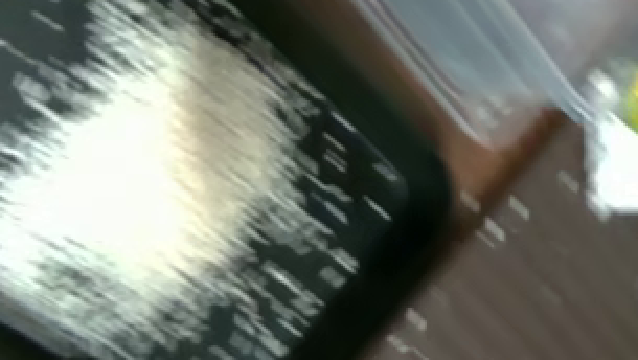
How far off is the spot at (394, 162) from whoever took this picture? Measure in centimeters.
35.6 cm

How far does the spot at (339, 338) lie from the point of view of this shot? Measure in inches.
13.8 in

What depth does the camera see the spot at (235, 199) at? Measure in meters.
0.328 m

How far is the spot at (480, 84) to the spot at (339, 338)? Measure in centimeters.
14.6 cm

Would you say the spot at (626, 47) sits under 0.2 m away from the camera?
No

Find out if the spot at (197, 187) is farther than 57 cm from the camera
No

